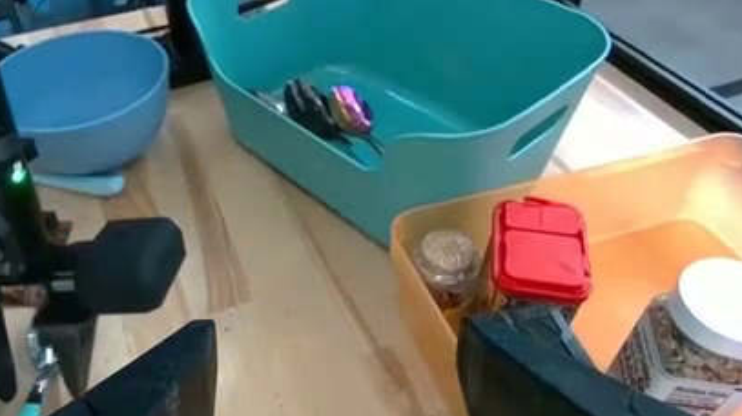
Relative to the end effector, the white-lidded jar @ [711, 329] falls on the right.
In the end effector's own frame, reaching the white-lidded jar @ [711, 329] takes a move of 6 inches to the right, 2 inches down and 5 inches forward.
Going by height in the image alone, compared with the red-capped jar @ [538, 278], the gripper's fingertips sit lower.
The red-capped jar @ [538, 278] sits 8 inches from the gripper's fingertips.
